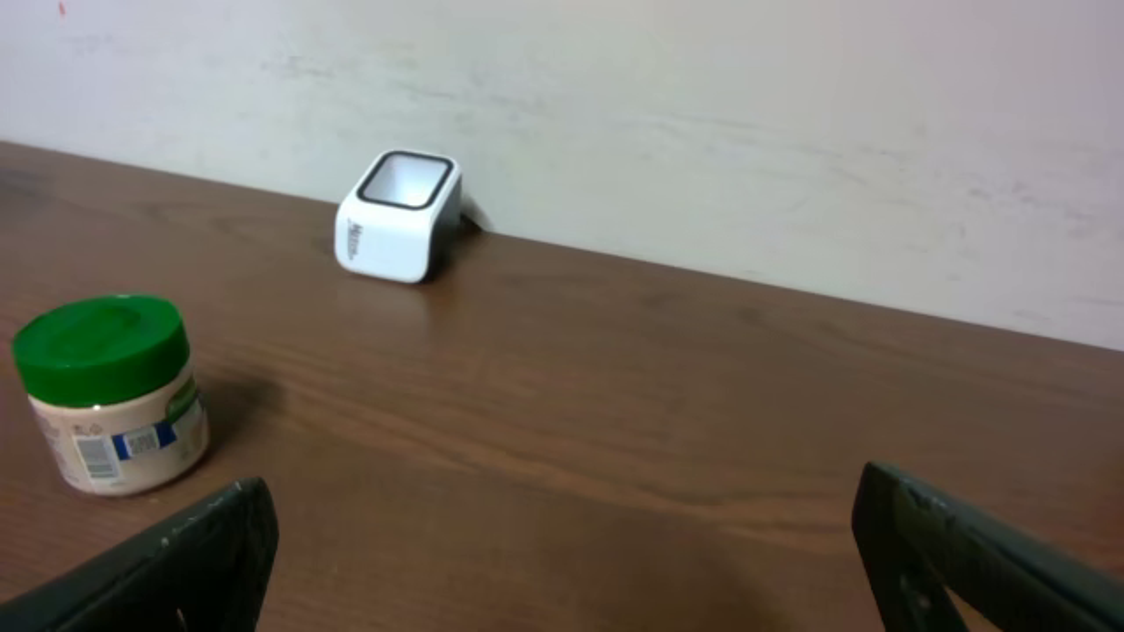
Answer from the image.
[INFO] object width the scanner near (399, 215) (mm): 110
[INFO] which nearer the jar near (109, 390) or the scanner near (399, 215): jar
